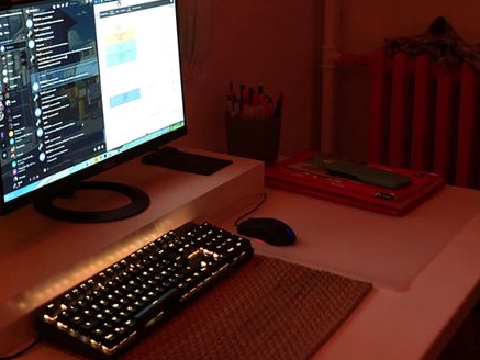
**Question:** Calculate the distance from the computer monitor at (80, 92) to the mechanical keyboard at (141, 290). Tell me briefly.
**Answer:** That's roughly 0.39 m.

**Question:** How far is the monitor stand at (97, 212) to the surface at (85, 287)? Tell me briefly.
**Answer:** Approximately 0.28 m.

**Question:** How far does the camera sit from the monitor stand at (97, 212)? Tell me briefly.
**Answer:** That's 2.23 m.

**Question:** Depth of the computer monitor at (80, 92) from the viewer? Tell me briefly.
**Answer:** Maybe 2.21 m.

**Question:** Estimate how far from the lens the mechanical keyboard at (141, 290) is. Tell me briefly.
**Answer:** Maybe 1.97 m.

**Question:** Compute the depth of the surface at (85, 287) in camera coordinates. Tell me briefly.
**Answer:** The camera is 1.97 m from the surface at (85, 287).

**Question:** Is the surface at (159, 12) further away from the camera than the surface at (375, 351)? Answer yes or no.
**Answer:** Yes.

